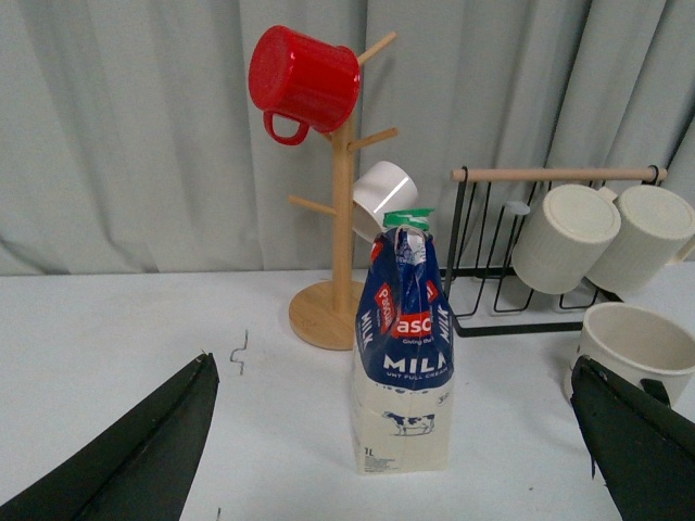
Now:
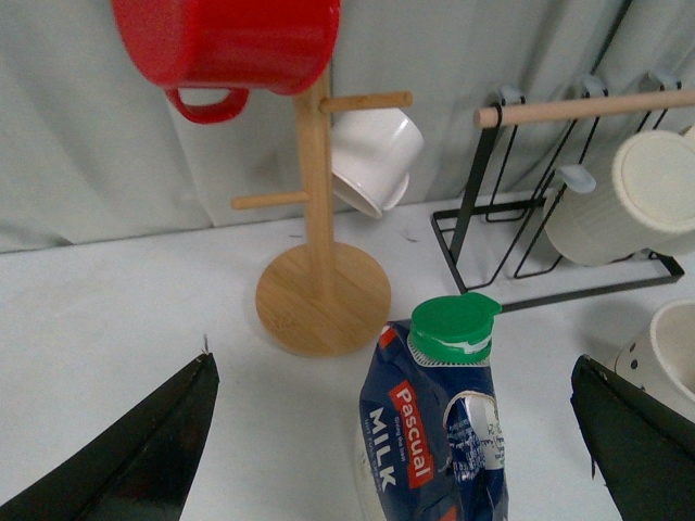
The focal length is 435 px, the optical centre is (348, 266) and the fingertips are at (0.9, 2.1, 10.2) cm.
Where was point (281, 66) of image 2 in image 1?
[327, 109]
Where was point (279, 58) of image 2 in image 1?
[326, 105]
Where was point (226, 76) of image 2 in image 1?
[298, 112]
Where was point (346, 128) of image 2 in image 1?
[367, 178]
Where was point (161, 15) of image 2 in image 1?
[273, 73]
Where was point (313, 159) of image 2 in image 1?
[341, 183]
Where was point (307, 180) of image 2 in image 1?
[336, 199]
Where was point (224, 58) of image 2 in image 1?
[298, 100]
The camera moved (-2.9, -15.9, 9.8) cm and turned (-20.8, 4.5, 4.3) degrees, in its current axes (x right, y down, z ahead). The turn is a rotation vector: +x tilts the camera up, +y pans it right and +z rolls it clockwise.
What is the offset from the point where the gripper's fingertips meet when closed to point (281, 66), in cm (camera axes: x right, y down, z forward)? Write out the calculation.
In image 1: (327, 109)
Lens distortion: small
Without the rotation = (327, 109) rotated by (20.8, -4.5, -4.3) degrees = (261, -106)
Disparity in y = -106 − 66 = -172 px
Pixels from centre = -106 − 266 = -372 px
Depth = (focal length × move down − pixels from centre × move ahead) ÷ disparity = (435 × (-15.9) − (-372) × 9.8) ÷ (-172) = (-6916.5 − (-3645.6)) ÷ (-172) = -3270.9 ÷ (-172) = 19.0 cm
Right of the camera = (x − centre x) × depth ÷ focal length = (281 − 348) × 19.0 ÷ 435 = -2.9 cm
Down from the camera = (y − centre y) × depth ÷ focal length = (66 − 266) × 19.0 ÷ 435 = -8.7 cm
Offset = (right, down, depth) − fingertips = (-2.9, -8.7, 19.0) − (0.9, 2.1, 10.2) = (-3.8, -10.8, 8.8) cm
Is that point where the fingertips would close? no
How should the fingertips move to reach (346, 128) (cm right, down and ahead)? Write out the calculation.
In image 1: (367, 178)
Lens distortion: small
Without the rotation = (367, 178) rotated by (20.8, -4.5, -4.3) degrees = (318, -8)
Disparity in y = -8 − 128 = -136 px
Pixels from centre = -8 − 266 = -274 px
Depth = (focal length × move down − pixels from centre × move ahead) ÷ disparity = (435 × (-15.9) − (-274) × 9.8) ÷ (-136) = (-6916.5 − (-2685.2)) ÷ (-136) = -4231.3 ÷ (-136) = 31.1 cm
Right of the camera = (x − centre x) × depth ÷ focal length = (346 − 348) × 31.1 ÷ 435 = -0.1 cm
Down from the camera = (y − centre y) × depth ÷ focal length = (128 − 266) × 31.1 ÷ 435 = -9.9 cm
Offset = (right, down, depth) − fingertips = (-0.1, -9.9, 31.1) − (0.9, 2.1, 10.2) = (-1.0, -12.0, 20.9) cm
Is that point where the fingertips would close? no
